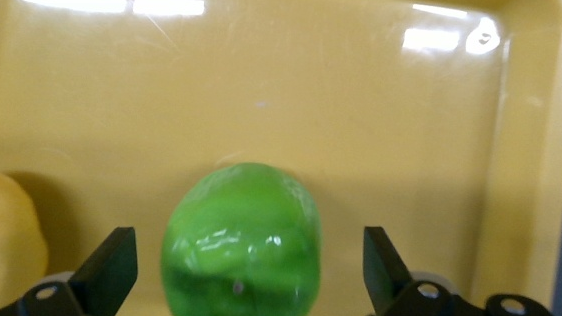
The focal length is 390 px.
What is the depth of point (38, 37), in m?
0.210
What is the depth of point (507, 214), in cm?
20.5
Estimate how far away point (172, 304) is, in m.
0.153
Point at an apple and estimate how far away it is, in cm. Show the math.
Position in the image: (240, 251)
Edges: (161, 253), (320, 253)
Span in the image = 320 - 161 = 159 px
Real span: about 6.5 cm
Depth = focal length * real span / span in the image = 390 * 6.5 / 159 = 15.9 cm
